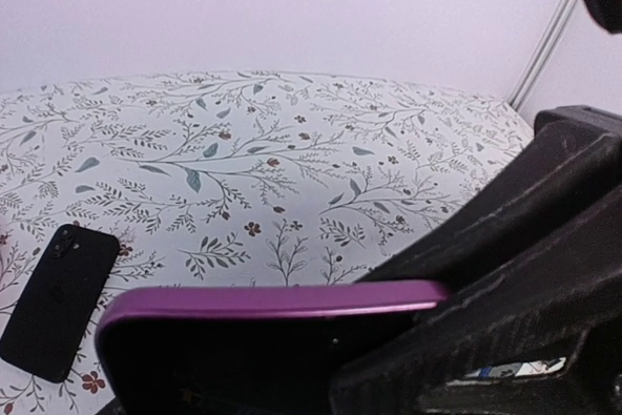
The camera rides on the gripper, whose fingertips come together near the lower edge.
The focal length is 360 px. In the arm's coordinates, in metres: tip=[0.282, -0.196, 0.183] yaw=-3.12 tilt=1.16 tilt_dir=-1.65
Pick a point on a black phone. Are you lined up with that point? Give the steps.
Black phone: at (41, 337)
Going straight down, the gripper lands at: (283, 400)
Gap right in the picture: about -0.166 m
Gap up in the picture: about 0.059 m
Picture right, in the arm's axes = (cos(yaw), sin(yaw)) = (cos(-3.12), sin(-3.12)) = (-1.000, -0.022)
Picture up, in the arm's axes = (-sin(yaw), cos(yaw)) = (0.022, -1.000)
Move = gap right * picture right + gap up * picture up = -0.166 * (-1.000, -0.022) + 0.059 * (0.022, -1.000) = (0.167, -0.055) m
New position = tip + move = (0.282, -0.196) + (0.167, -0.055) = (0.449, -0.251) m
Length of the move = sqrt(0.167^2 + (-0.055)^2) = 0.176 m
Lined up (within 0.02 m)? 0.176 >= 0.02, so no
